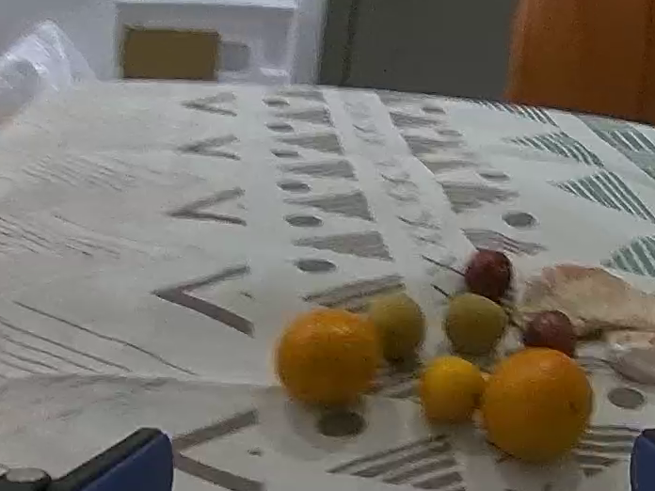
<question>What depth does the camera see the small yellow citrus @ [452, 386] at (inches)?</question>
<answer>Around 10.1 in</answer>
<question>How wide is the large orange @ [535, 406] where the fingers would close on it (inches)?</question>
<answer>Around 1.5 in</answer>
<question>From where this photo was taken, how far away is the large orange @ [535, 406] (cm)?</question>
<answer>Around 23.8 cm</answer>
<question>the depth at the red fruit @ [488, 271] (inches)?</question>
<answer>Around 13.0 in</answer>
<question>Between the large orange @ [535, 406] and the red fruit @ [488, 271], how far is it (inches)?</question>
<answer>Around 4.0 in</answer>
